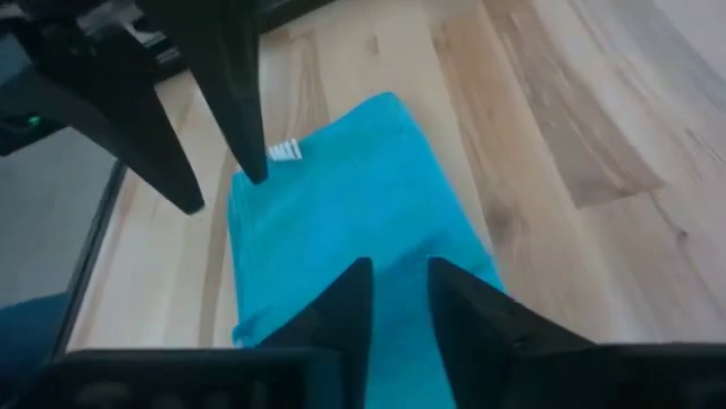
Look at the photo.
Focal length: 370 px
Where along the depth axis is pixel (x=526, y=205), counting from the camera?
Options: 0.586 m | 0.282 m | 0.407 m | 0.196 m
0.196 m

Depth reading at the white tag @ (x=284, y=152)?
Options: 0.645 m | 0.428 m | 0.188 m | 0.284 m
0.284 m

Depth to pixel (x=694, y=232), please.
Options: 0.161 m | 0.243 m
0.161 m

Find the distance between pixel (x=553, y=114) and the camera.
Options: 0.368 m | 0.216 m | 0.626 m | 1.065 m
0.216 m

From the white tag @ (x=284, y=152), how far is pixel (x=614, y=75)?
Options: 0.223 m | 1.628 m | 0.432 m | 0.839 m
0.223 m

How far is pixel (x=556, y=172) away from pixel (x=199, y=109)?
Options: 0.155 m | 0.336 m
0.336 m

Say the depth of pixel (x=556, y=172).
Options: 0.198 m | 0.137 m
0.198 m

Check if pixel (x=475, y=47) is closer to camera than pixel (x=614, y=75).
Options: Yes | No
No

